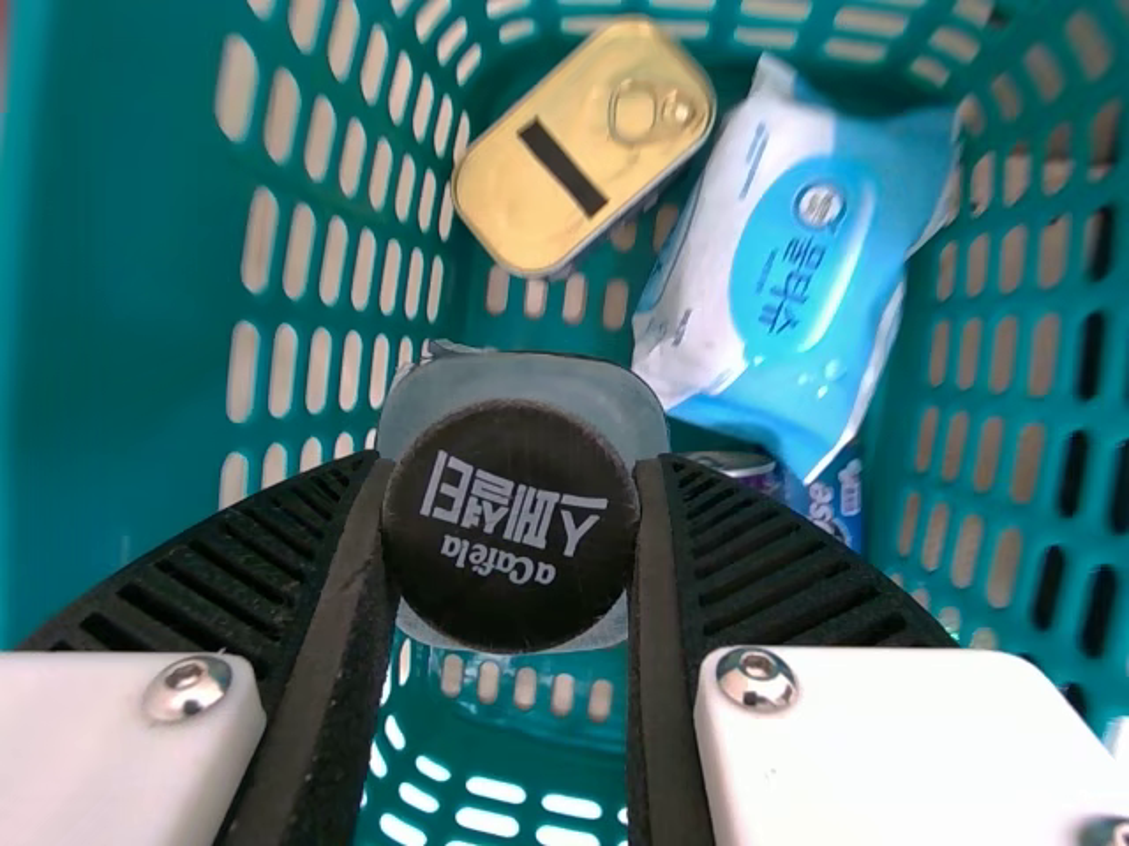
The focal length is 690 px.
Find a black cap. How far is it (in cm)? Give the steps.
Pixel: (512, 506)
Edge pixels: (383, 526), (635, 526)
Size in the image = 635 - 383 = 252 px
Physical size ~ 3.8 cm
Distance = focal length * physical size / size in the image = 690 * 3.8 / 252 = 10.4 cm
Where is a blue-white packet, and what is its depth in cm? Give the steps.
Pixel: (770, 304)
Edge pixels: (721, 431), (852, 117)
Size in the image = sqrt((852 - 721)**2 + (431 - 117)**2) = 340 px
Physical size ~ 12.7 cm
Distance = focal length * physical size / size in the image = 690 * 12.7 / 340 = 25.8 cm
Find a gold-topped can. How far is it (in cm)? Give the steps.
Pixel: (621, 113)
Edge pixels: (482, 243), (687, 54)
Size in the image = sqrt((687 - 482)**2 + (243 - 54)**2) = 279 px
Physical size ~ 10.2 cm
Distance = focal length * physical size / size in the image = 690 * 10.2 / 279 = 25.2 cm
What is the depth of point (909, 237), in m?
0.247
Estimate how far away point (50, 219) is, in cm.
11.7
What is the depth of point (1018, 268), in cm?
22.3
